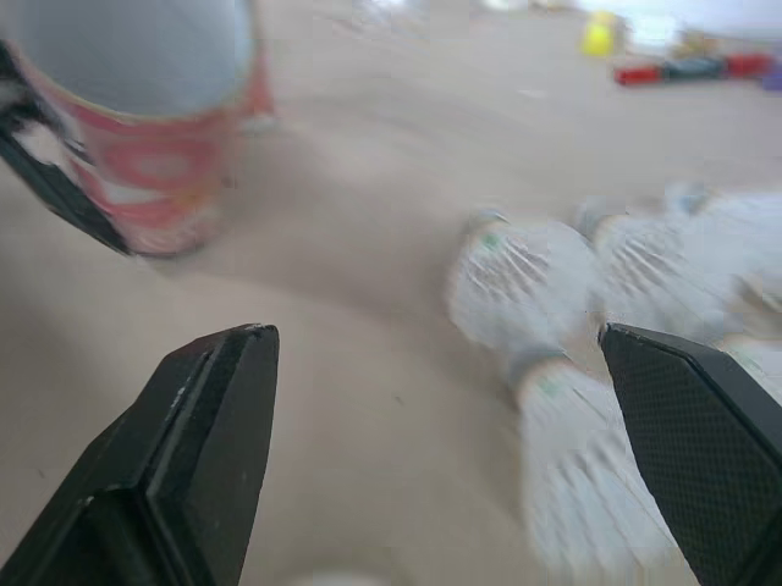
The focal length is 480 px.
[request] Depth to the white shuttlecock at [522, 283], please.
[reply] 22.1 centimetres, roughly.
[request] open gripper how much for the white shuttlecock at [522, 283]?
[reply] About 6.4 centimetres across.
